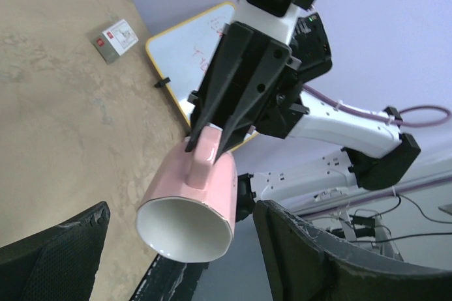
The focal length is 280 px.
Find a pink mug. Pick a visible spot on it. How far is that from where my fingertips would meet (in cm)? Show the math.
Where the fingertips would meet: pixel (187, 206), depth ≈ 14.8 cm
Pink mug: pixel (185, 214), depth ≈ 23.0 cm
Forward = object depth - fingertip depth = 23.0 - 14.8 = 8.2 cm
Right of the fingertips ≈ -0.6 cm
Down from the fingertips ≈ 2.1 cm
Distance = sqrt(forward^2 + right^2 + down^2) = sqrt(8.2^2 + (-0.6)^2 + 2.1^2) = 8.5 cm
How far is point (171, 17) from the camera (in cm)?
79.9
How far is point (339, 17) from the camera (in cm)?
70.8
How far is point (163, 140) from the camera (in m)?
0.65
